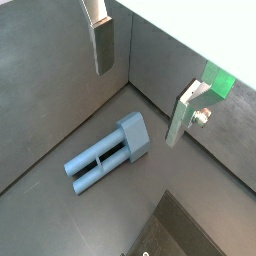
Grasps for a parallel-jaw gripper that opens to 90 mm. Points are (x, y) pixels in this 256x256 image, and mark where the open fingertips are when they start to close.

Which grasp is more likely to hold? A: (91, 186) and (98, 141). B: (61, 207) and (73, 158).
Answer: A

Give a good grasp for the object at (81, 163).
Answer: [[111, 129], [150, 131]]

